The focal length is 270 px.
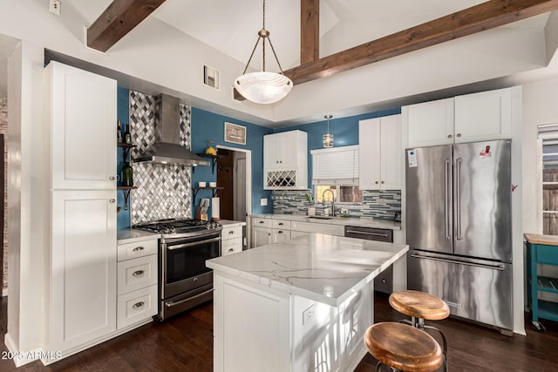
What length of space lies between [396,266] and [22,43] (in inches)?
167

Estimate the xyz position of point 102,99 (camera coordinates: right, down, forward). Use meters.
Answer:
(-1.61, -0.79, 2.47)

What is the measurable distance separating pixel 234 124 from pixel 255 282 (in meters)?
3.47

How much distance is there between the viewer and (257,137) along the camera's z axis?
16.5 feet

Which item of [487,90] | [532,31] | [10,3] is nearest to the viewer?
[10,3]

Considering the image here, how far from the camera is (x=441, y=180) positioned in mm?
2980

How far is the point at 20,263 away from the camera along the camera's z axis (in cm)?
215

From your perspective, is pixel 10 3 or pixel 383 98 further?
pixel 383 98

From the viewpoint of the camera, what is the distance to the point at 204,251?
3.25m

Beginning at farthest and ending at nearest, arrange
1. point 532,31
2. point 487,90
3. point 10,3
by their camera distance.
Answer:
point 487,90, point 532,31, point 10,3

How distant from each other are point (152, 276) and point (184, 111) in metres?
2.23

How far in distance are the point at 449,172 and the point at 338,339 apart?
2148 millimetres

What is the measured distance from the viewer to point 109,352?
2334mm

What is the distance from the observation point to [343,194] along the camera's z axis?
14.8 ft

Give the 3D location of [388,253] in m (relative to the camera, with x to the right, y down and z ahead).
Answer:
(0.80, 0.50, 1.97)

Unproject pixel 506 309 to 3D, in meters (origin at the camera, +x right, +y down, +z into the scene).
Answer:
(2.24, 1.22, 2.66)

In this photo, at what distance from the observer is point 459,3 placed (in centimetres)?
279

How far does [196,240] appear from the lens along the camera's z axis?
3152 millimetres

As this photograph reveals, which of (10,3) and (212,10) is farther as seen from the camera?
(212,10)

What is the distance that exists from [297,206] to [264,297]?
138 inches

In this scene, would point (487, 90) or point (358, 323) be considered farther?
point (487, 90)

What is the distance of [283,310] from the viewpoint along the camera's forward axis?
143cm

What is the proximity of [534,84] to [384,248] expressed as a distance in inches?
109
